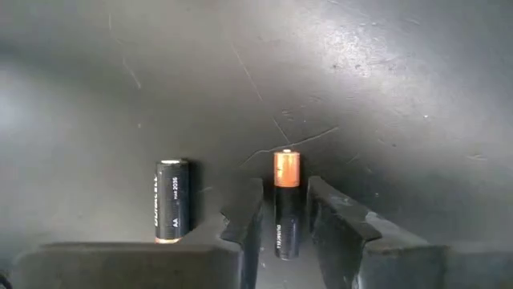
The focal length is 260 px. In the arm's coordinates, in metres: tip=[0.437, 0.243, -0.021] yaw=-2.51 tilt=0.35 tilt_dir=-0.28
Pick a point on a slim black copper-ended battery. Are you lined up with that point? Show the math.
Slim black copper-ended battery: at (286, 200)
Where the gripper would land: (284, 190)
Offset right in the image ≈ 0.004 m
Offset up in the image ≈ 0.006 m (measured in the arm's xy plane; from this camera angle, the point appears below the landing spot)
Image right, in the arm's axes = (cos(yaw), sin(yaw)) = (cos(-2.51), sin(-2.51)) = (-0.807, -0.590)
Image up, in the arm's axes = (-sin(yaw), cos(yaw)) = (0.590, -0.807)
Move = offset right · image right + offset up · image up = 0.004 · (-0.807, -0.590) + 0.006 · (0.590, -0.807) = (0.000, -0.007) m
Goal = tip + move = (0.437, 0.243) + (0.000, -0.007) = (0.437, 0.236) m
Distance to move = √(0.000² + (-0.007)²) = 0.007 m
Lined up (within 0.02 m)? 0.007 < 0.02, so yes
